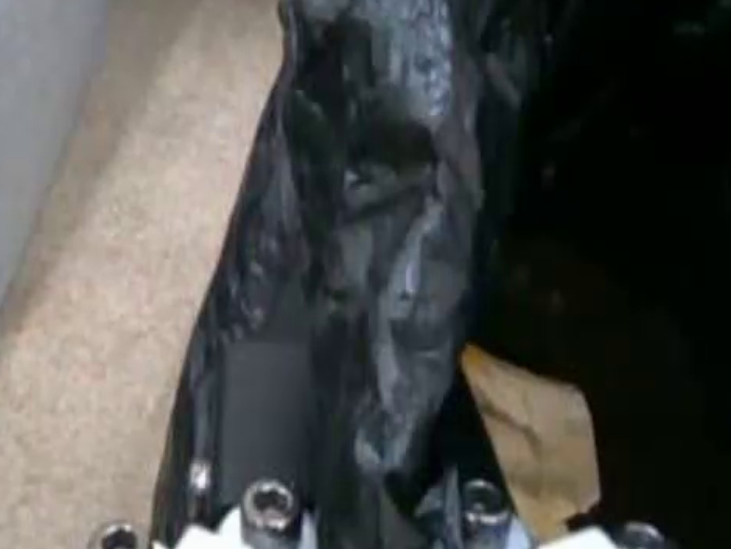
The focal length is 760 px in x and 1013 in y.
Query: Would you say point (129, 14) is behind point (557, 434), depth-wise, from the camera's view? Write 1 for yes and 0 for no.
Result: 1
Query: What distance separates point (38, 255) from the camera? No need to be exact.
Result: 0.58 m or so.
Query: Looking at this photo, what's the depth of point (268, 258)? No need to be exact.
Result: About 0.13 m from the camera.
